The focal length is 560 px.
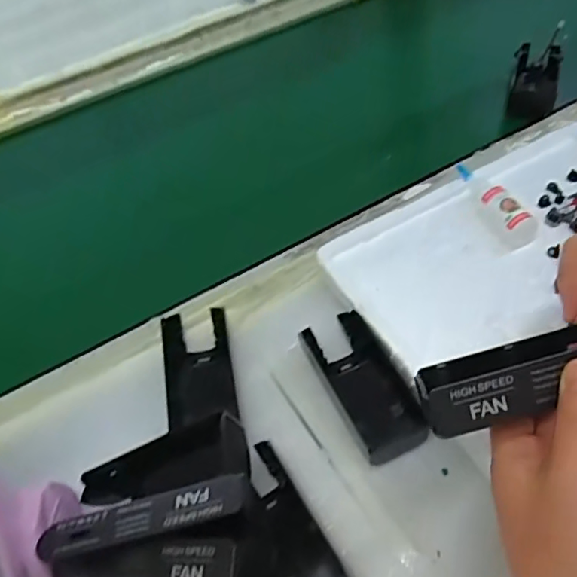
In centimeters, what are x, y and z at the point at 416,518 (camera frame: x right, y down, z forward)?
(7.4, 13.4, 30.2)

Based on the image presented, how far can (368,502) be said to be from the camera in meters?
0.317

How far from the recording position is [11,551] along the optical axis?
0.279 metres

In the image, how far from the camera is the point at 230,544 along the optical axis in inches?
9.82

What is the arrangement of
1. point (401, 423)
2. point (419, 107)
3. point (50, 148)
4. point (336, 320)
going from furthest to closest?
1. point (419, 107)
2. point (50, 148)
3. point (336, 320)
4. point (401, 423)

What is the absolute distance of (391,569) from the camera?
0.951 ft

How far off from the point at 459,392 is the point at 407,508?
0.360ft

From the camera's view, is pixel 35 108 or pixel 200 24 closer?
pixel 35 108

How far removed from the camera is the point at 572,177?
0.454 metres

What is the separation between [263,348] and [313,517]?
0.430 feet

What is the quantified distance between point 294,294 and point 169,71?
0.328m

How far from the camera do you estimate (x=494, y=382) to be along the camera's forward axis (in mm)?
234

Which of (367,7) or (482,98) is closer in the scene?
(482,98)

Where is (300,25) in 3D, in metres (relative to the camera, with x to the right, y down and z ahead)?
(0.019, -0.283, 0.679)

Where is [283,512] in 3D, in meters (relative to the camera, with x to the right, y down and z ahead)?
(-0.003, 0.134, 0.319)

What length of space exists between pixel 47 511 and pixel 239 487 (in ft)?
0.369

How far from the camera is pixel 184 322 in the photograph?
421 mm

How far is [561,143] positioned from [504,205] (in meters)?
0.118

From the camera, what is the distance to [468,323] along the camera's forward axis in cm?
37.6

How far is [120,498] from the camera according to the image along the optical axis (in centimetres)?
33.7

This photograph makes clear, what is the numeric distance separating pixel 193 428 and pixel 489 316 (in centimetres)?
21.2

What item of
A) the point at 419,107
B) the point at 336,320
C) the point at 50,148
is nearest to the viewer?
the point at 336,320
